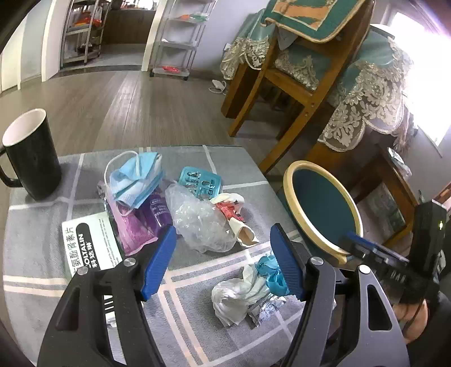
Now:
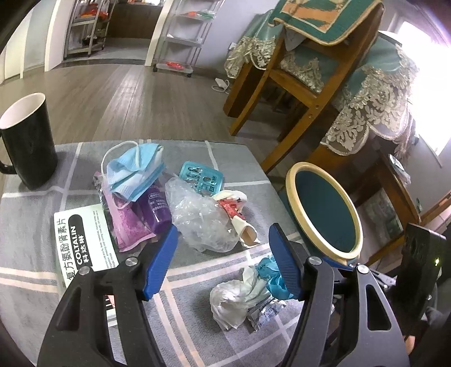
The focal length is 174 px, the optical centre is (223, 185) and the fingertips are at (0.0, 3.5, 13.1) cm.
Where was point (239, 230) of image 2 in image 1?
[236, 231]
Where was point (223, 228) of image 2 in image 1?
[222, 229]
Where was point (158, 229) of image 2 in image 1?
[159, 233]
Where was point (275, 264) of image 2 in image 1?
[274, 263]
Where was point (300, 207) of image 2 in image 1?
[298, 206]
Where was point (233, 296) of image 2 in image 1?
[233, 293]
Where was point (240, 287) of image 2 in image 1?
[240, 285]
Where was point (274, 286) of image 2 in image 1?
[272, 283]
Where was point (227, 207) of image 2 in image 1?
[225, 209]
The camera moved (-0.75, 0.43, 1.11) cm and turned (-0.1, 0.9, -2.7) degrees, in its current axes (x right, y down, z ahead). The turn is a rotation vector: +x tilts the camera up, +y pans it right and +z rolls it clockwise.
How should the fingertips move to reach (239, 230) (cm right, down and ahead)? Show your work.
Same point in image 1: (236, 231)
Lens distortion: small
Without the rotation = (236, 231) rotated by (0.1, -0.9, 2.7) degrees = (231, 231)
Disparity in x = 231 − 239 = -8 px, too small to triangulate
Estimated depth ≈ 16.7 cm
Right of the camera = (x − centre x) × depth / focal length = (239 − 223) × 16.7 / 174 = 1.5 cm
Down from the camera = (y − centre y) × depth / focal length = (230 − 185) × 16.7 / 174 = 4.3 cm
From the fingertips = (right, down, depth) − fingertips = (1.5, 4.3, 16.7) − (0.0, 3.5, 13.1) = (1.5, 0.8, 3.6) cm
Between the fingers? no
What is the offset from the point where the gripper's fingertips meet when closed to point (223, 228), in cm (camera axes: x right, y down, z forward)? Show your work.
Same point in image 1: (222, 229)
Lens distortion: small
Without the rotation = (222, 229) rotated by (0.1, -0.9, 2.7) degrees = (217, 229)
Disparity in x = 217 − 223 = -6 px, too small to triangulate
Estimated depth ≈ 18.1 cm
Right of the camera = (x − centre x) × depth / focal length = (223 − 223) × 18.1 / 174 = 0.0 cm
Down from the camera = (y − centre y) × depth / focal length = (228 − 185) × 18.1 / 174 = 4.5 cm
From the fingertips = (right, down, depth) − fingertips = (0.0, 4.5, 18.1) − (0.0, 3.5, 13.1) = (0.0, 1.0, 5.0) cm
Between the fingers? no
